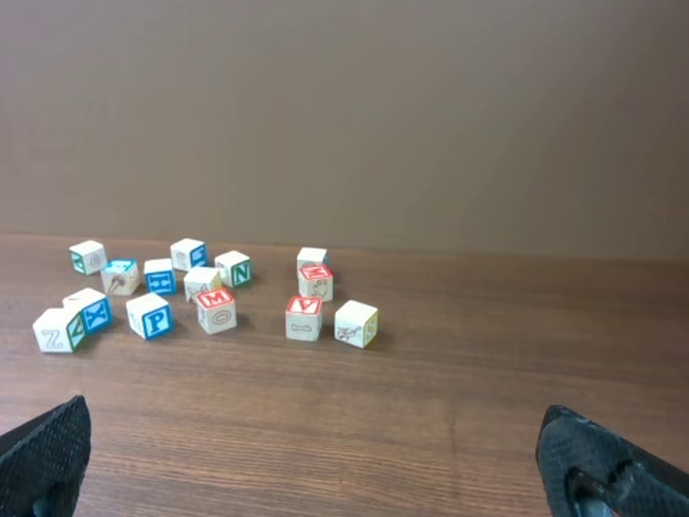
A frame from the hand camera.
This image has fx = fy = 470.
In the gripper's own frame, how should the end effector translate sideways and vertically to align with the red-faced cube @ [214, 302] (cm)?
9.8 cm left; 15.3 cm down
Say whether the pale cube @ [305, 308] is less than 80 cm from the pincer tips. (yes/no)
Yes
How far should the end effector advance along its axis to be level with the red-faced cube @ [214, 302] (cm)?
Roughly 31.5 cm
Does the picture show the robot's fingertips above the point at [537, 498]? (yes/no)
Yes
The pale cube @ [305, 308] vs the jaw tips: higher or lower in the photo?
Higher
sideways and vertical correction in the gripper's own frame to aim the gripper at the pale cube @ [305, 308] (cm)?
1.1 cm left; 15.4 cm down
